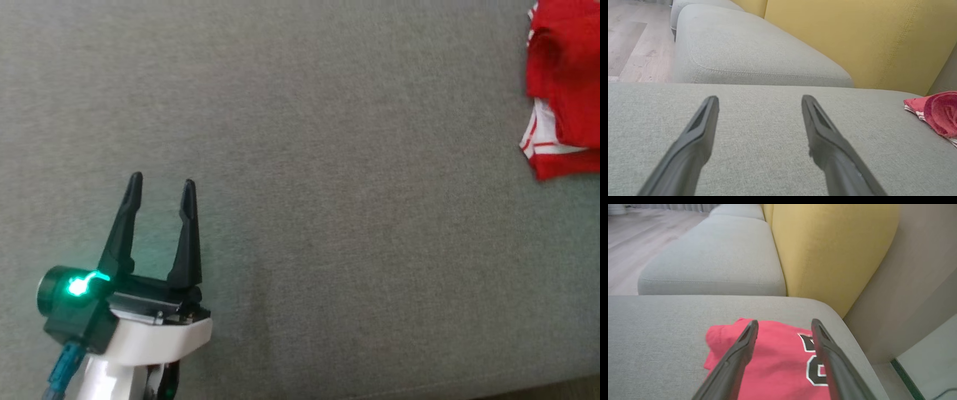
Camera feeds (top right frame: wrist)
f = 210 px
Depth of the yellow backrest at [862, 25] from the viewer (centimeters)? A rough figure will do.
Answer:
~78 cm.
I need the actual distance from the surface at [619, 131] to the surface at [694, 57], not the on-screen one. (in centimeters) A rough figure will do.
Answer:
~38 cm.
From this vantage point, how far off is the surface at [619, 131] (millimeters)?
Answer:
~189 mm.
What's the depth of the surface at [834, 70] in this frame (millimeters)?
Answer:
~715 mm.
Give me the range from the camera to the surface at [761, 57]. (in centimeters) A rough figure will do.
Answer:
~60 cm.
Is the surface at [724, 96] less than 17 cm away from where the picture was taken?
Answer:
No.
